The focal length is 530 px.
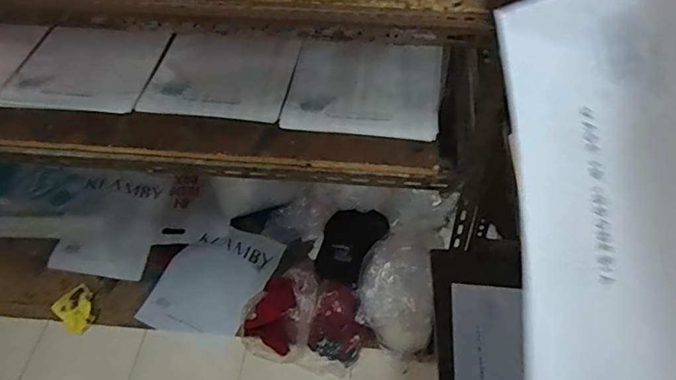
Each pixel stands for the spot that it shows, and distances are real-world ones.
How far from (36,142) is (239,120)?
42.7 cm

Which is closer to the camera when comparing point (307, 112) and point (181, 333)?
point (307, 112)

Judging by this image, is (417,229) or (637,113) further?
(417,229)

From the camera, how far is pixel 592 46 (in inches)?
14.64

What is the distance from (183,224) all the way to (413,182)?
1.10 meters

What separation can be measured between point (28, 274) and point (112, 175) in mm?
415

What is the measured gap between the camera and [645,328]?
310mm

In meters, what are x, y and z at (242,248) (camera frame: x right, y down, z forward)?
(-0.310, 0.191, 1.726)

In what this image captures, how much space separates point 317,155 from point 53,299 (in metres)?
1.15

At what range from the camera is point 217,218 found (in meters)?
1.82

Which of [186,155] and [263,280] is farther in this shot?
[263,280]

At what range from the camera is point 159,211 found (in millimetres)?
1902

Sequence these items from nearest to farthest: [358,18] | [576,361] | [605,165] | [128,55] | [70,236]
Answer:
1. [576,361]
2. [605,165]
3. [358,18]
4. [128,55]
5. [70,236]

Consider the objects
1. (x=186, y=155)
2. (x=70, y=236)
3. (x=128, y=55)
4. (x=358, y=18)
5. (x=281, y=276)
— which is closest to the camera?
(x=358, y=18)

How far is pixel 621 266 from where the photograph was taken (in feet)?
1.08

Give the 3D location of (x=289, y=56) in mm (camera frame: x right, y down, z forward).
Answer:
(-112, -311, 1233)

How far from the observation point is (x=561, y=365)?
1.069ft

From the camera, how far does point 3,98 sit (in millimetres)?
1228

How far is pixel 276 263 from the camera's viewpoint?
1.70 meters

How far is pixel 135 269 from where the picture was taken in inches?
75.92

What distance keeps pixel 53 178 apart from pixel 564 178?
1982 millimetres

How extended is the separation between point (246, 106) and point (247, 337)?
749mm

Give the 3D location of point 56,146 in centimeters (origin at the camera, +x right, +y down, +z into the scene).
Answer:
(-58.0, -8.9, 109.3)
